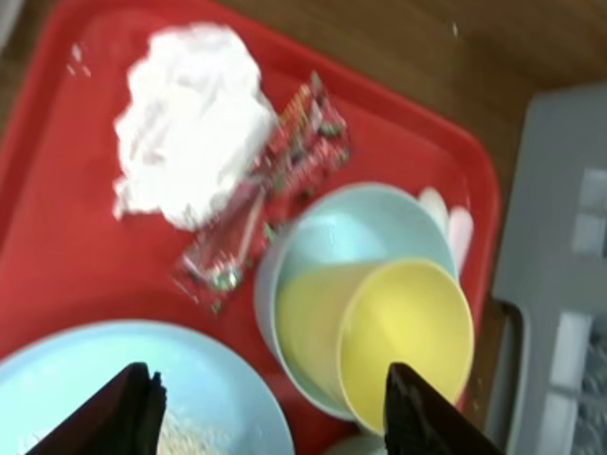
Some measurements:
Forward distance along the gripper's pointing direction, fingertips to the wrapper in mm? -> About 194 millimetres.
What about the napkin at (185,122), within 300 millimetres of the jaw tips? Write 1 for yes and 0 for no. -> 1
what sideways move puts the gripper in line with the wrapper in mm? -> Right by 5 millimetres.
